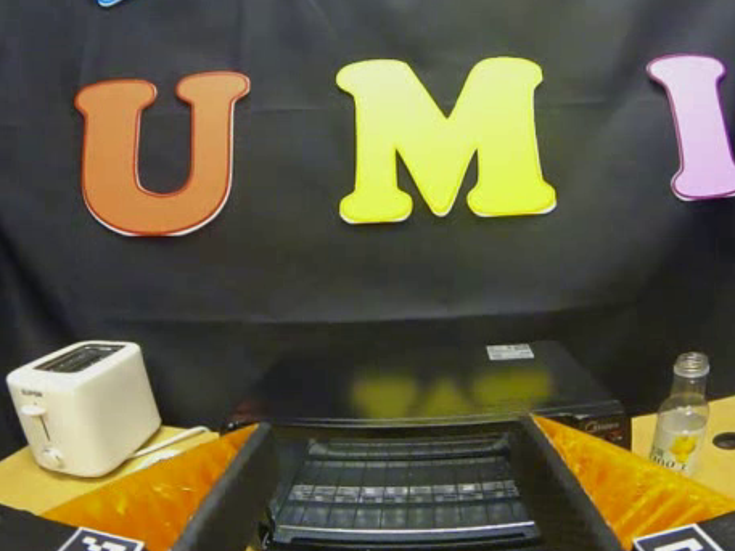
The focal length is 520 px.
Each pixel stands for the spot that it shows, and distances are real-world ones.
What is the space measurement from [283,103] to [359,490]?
0.624 metres

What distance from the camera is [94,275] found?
77.4 cm

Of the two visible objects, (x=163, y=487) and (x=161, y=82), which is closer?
(x=163, y=487)

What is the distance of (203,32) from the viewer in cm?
72.8

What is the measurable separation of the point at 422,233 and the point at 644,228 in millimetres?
352

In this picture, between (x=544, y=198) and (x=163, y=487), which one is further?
(x=544, y=198)

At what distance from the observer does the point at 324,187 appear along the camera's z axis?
763mm

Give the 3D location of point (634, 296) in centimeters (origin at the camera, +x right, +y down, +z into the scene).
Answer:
(41.7, 4.9, 73.2)

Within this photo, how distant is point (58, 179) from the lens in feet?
2.439

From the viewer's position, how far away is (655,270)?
723 millimetres

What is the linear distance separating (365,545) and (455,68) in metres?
0.743

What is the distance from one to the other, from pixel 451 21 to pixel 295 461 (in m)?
0.756

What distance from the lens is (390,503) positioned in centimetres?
47.7

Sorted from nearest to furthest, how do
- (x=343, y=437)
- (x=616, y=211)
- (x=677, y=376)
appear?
(x=343, y=437)
(x=677, y=376)
(x=616, y=211)

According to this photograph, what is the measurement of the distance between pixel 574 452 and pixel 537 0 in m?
0.848

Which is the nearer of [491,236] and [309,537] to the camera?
[309,537]

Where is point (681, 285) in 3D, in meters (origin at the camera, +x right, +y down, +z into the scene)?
(0.504, 0.033, 0.722)

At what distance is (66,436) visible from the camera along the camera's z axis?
0.515 metres

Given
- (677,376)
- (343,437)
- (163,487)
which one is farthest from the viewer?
(677,376)

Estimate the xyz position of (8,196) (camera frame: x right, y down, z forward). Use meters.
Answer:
(-0.628, -0.129, 0.727)

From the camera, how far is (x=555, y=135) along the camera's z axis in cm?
73.2

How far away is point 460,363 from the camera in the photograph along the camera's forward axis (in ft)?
1.640

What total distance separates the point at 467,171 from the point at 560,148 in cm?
15.4
